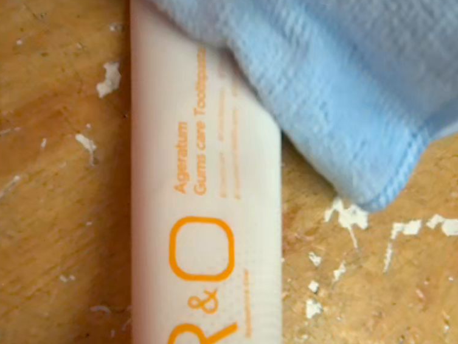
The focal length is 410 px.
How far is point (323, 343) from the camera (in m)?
0.120
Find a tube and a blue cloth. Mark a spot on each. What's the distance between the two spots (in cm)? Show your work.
Tube: pixel (206, 136), depth ≈ 9.3 cm
Blue cloth: pixel (381, 50), depth ≈ 9.3 cm
Offset in the image plane ≈ 4.4 cm
Depth offset = 9.3 − 9.3 = 0.0 cm
Total distance = √(offset in the image plane² + depth offset²) = √(4.4² + 0.0²) = 4.4 cm
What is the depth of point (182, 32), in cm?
10.0
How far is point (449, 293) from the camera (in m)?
0.136
